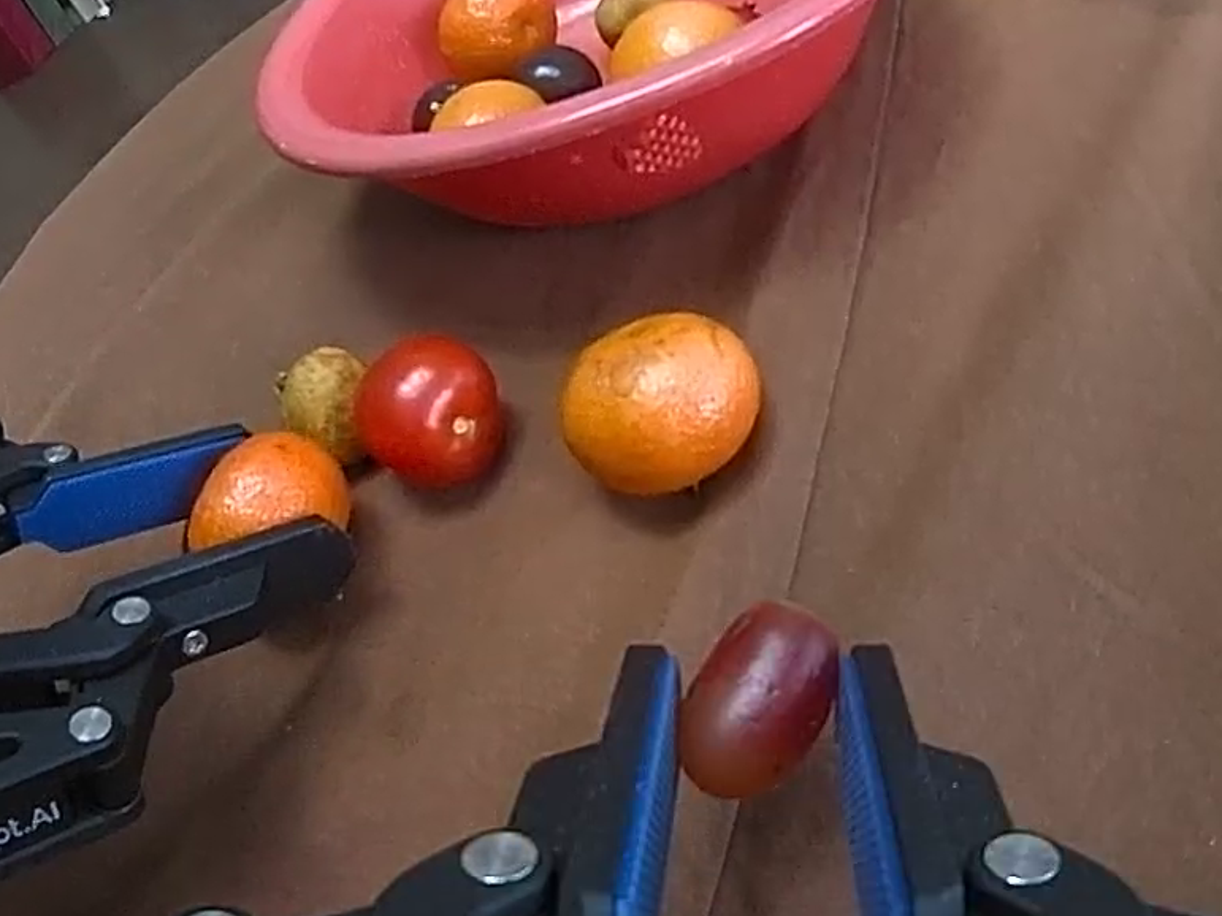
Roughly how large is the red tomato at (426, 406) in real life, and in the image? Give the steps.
Physical size ≈ 3.2 cm
Opposite edges: (409, 337), (446, 485)
Size in the image = sqrt((446 - 409)^2 + (485 - 337)^2) = 153 px
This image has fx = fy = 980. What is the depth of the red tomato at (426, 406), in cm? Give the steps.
Distance from the camera = focal length * physical size / size in the image = 980 * 3.2 / 153 = 20.5 cm
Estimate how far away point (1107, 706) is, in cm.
14.6
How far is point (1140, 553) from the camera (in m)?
0.16
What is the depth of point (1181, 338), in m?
0.18
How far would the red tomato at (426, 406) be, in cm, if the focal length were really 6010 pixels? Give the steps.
Distance from the camera = focal length * physical size / size in the image = 6010 * 3.2 / 153 = 125.7 cm
